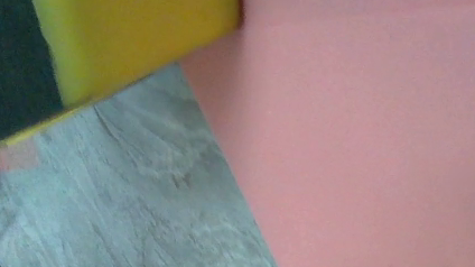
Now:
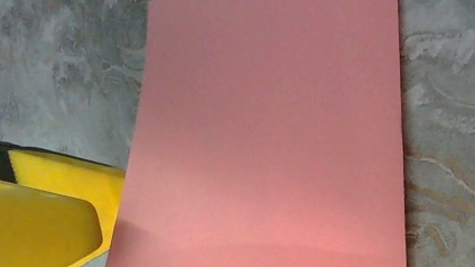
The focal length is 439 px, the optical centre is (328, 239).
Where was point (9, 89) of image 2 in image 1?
out of view
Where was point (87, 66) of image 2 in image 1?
out of view
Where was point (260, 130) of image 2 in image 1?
out of view
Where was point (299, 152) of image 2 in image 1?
out of view
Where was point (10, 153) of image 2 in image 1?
out of view
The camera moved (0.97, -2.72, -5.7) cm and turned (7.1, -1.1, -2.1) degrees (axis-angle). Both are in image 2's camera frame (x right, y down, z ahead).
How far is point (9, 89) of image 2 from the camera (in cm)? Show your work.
Match in image 1: out of view, so can't triangulate
Depth by eye ≈ 50.6 cm
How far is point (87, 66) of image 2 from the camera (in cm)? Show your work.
Match in image 1: out of view, so can't triangulate
Depth by eye ≈ 28.2 cm
